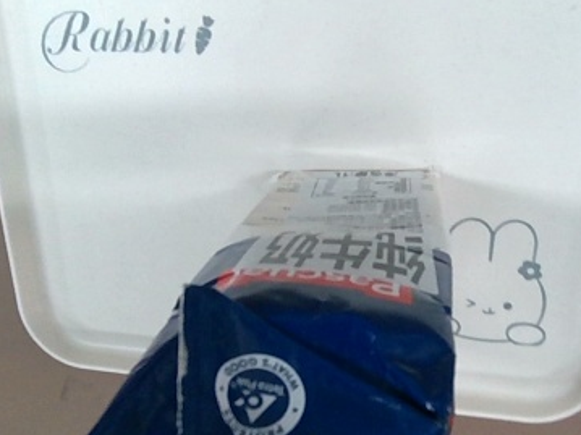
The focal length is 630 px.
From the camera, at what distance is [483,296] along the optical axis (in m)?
0.286

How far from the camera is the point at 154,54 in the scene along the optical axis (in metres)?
0.297

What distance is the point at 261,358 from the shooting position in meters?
0.109

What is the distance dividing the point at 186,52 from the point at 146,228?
9.0 cm

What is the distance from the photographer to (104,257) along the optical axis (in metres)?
0.336

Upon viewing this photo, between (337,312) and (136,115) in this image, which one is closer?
(337,312)

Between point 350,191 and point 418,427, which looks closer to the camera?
point 418,427

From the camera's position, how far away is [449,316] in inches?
4.82

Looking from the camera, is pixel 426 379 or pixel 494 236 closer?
pixel 426 379

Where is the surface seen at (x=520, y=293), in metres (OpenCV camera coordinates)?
(0.107, 0.035, 0.281)

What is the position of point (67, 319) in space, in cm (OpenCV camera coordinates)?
(-12.2, 5.7, 35.5)

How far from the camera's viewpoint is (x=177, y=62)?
0.968 feet

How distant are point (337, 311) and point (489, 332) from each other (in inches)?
7.98

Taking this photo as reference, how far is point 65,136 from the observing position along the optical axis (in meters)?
0.322

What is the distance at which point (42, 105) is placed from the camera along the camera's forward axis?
12.60 inches

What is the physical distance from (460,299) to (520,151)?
75 millimetres

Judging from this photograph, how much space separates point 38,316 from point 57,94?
0.399 ft

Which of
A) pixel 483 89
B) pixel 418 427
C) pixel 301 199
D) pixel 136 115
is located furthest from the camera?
pixel 136 115

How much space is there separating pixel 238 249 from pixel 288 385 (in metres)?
0.060

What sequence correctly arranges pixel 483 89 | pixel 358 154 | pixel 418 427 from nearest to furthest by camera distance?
pixel 418 427
pixel 483 89
pixel 358 154

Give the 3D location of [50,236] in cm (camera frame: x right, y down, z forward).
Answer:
(-12.5, 1.1, 34.1)

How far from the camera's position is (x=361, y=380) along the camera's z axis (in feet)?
0.352
